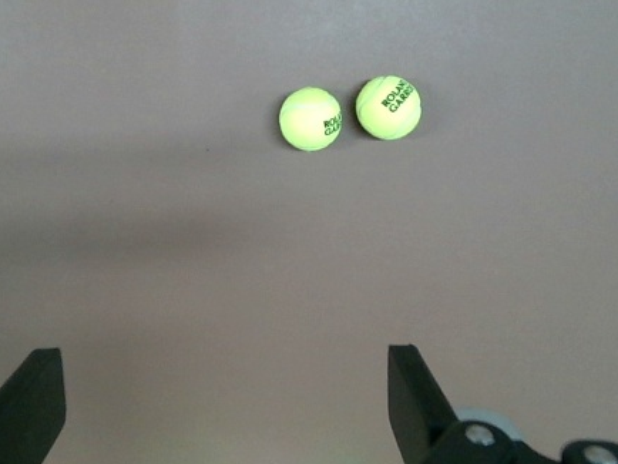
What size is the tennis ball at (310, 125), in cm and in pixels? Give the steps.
Physical span ≈ 6.6 cm
Endpoints: (310, 87), (310, 150)
Apparent span = 150 - 87 = 63 px
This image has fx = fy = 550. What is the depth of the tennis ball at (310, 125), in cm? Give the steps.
Depth = focal length × physical span / apparent span = 550 × 6.6 / 63 = 57.6 cm
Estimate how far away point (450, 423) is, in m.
0.11
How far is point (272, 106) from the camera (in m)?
0.63
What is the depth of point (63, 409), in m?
0.15
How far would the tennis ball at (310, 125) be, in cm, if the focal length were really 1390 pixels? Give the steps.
Depth = focal length × physical span / apparent span = 1390 × 6.6 / 63 = 145.6 cm
